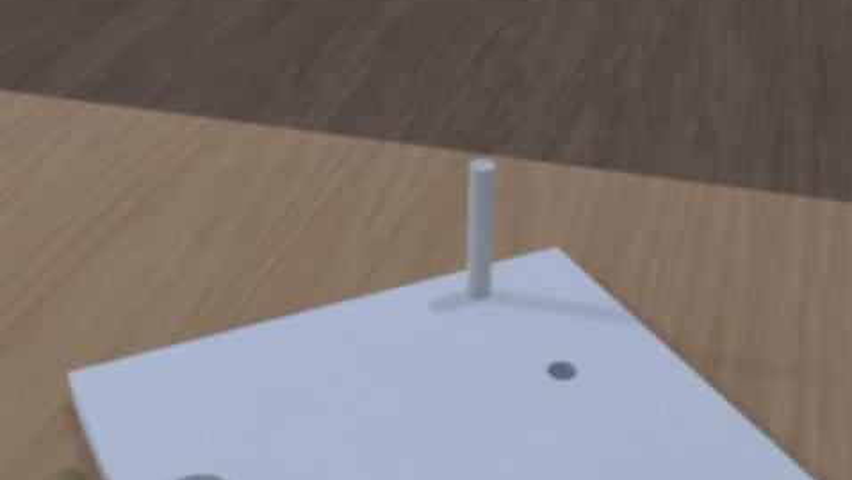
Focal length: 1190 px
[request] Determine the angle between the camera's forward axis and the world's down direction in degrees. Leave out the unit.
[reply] 59
